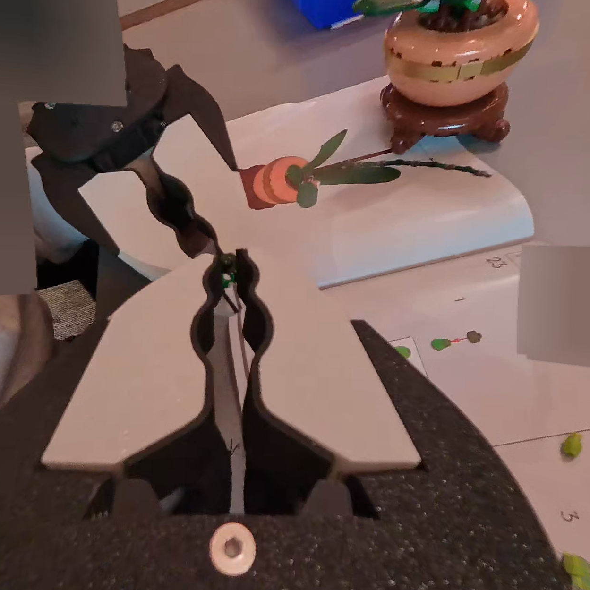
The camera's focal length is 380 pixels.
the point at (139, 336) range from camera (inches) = 3.3
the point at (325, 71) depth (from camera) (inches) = 14.2
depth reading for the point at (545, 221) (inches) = 9.5
